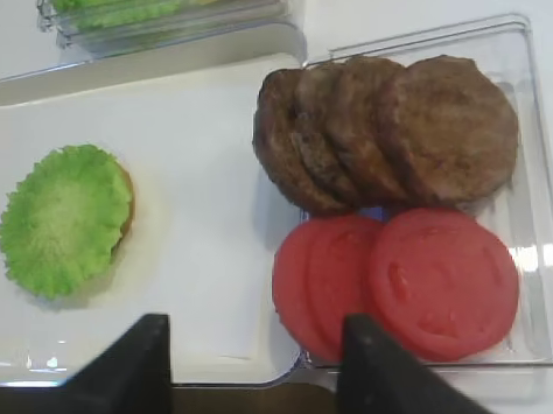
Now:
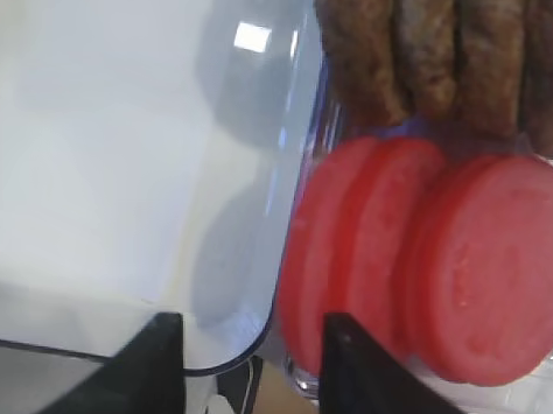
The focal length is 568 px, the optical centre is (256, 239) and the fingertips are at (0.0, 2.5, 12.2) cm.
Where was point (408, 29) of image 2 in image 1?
[306, 160]
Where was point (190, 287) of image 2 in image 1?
[268, 345]
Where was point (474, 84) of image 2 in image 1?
[354, 175]
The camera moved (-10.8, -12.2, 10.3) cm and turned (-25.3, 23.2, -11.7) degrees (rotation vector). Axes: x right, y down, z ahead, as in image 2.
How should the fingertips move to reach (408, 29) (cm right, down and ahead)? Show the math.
Match in image 1: (306, 160)
Lens distortion: small
Corrected for the turn = (306, 160) rotated by (25.3, -23.2, 11.7) degrees = (104, -157)
Disparity in x = 104 - 408 = -304 px
Pixels from centre = 104 - 256 = -152 px
Depth = (focal length * move right - pixels from centre * move ahead) / disparity = (568 * (-10.8) - (-152) * 10.3) / (-304) = (-6134.4 - (-1565.6)) / (-304) = -4568.8 / (-304) = 15.0 cm
Right of the camera = (x - centre x) * depth / focal length = (408 - 256) * 15.0 / 568 = 4.0 cm
Down from the camera = (y - centre y) * depth / focal length = (29 - 239) * 15.0 / 568 = -5.5 cm
From the fingertips = (right, down, depth) - fingertips = (4.0, -5.5, 15.0) - (0.0, 2.5, 12.2) = (4.0, -8.0, 2.8) cm
Between the fingers? no
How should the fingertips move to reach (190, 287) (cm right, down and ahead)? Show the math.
Match in image 1: (268, 345)
Lens distortion: small
Corrected for the turn = (268, 345) rotated by (25.3, -23.2, 11.7) degrees = (25, 60)
Disparity in y = 60 - 287 = -227 px
Pixels from centre = 60 - 239 = -179 px
Depth = (focal length * move down - pixels from centre * move ahead) / disparity = (568 * (-12.2) - (-179) * 10.3) / (-227) = (-6929.6 - (-1843.7)) / (-227) = -5085.9 / (-227) = 22.4 cm
Right of the camera = (x - centre x) * depth / focal length = (190 - 256) * 22.4 / 568 = -2.6 cm
Down from the camera = (y - centre y) * depth / focal length = (287 - 239) * 22.4 / 568 = 1.9 cm
From the fingertips = (right, down, depth) - fingertips = (-2.6, 1.9, 22.4) - (0.0, 2.5, 12.2) = (-2.6, -0.6, 10.2) cm
Between the fingers? no
